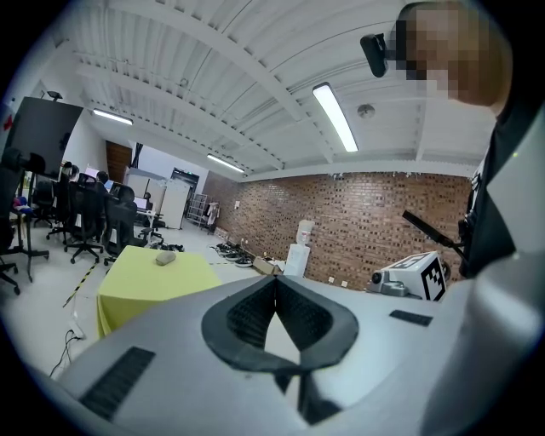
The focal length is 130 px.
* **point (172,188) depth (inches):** 159.5
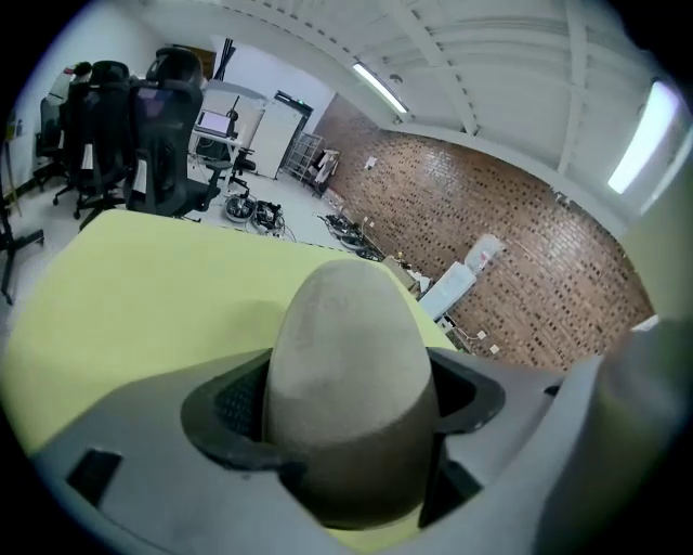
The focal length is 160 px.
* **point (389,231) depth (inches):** 116.7
